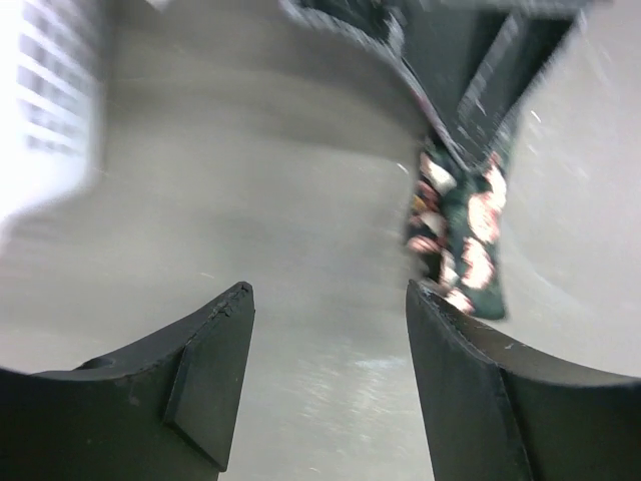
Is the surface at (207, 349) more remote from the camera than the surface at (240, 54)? nope
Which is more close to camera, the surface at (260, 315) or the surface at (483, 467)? the surface at (483, 467)
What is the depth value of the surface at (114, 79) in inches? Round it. roughly 8 in
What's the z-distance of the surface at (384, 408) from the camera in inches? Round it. roughly 8 in
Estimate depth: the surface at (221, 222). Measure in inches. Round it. roughly 8 in
